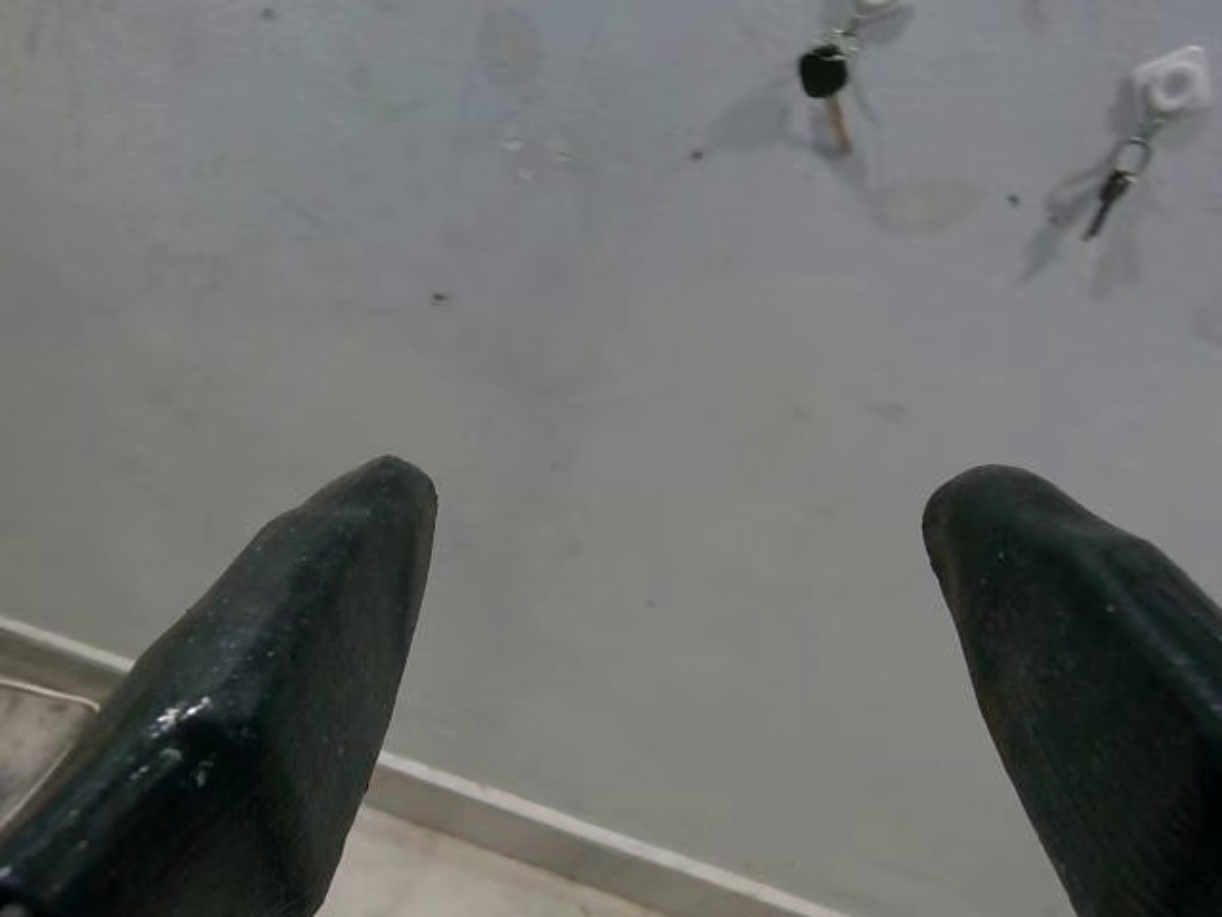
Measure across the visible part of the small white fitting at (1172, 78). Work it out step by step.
Physical size ≈ 4.4 cm
Edges: (1165, 57), (1184, 115)
Size in the image = √((1184 - 1165)² + (115 - 57)²) = 61 px
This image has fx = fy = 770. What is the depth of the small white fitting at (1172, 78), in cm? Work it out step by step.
Distance = focal length · physical size / size in the image = 770 · 4.4 / 61 = 55.5 cm
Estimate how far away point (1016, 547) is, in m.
0.082
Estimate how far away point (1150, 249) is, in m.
0.588
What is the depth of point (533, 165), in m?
0.641
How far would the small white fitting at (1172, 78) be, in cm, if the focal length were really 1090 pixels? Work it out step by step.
Distance = focal length · physical size / size in the image = 1090 · 4.4 / 61 = 78.6 cm
